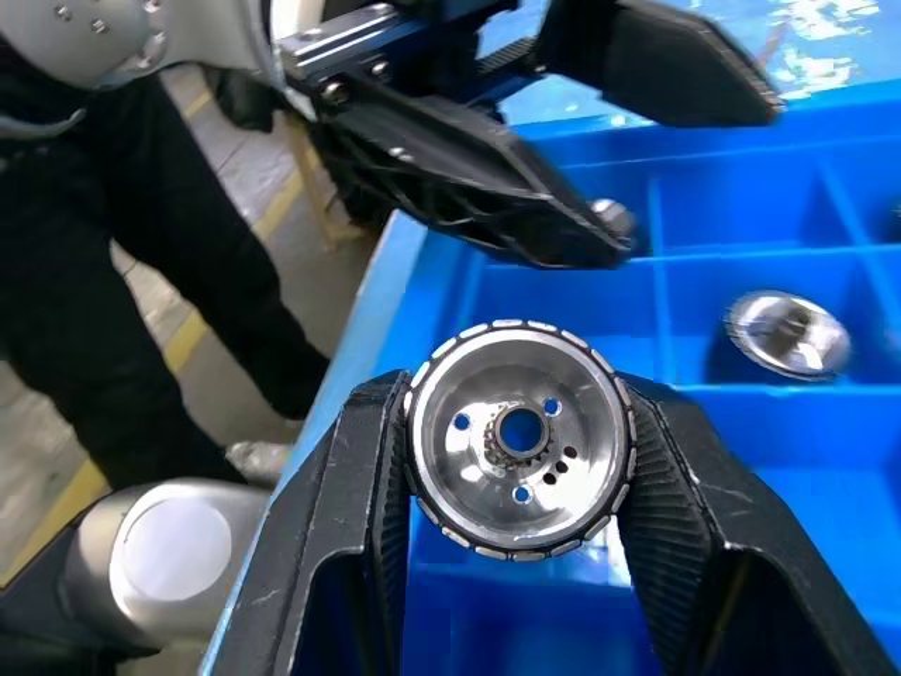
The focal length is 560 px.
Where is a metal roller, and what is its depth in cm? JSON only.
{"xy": [521, 421], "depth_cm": 8.7}
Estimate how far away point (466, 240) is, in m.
0.117
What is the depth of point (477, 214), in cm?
10.9
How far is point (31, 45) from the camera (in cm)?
17.0
